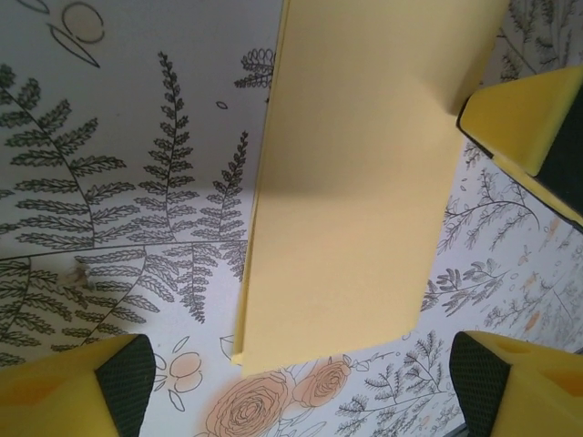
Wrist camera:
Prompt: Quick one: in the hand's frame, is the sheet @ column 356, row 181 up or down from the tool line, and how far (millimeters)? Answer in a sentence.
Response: The gripper's vertical error to the sheet @ column 356, row 181, expressed in its own frame, is 27mm up.

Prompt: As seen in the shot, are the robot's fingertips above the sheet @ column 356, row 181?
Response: No.

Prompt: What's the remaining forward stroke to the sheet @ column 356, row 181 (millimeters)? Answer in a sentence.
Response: To be level with the sheet @ column 356, row 181, the gripper must still advance 54mm.

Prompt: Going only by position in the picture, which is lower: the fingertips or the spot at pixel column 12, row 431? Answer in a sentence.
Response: The spot at pixel column 12, row 431 is lower in the picture.

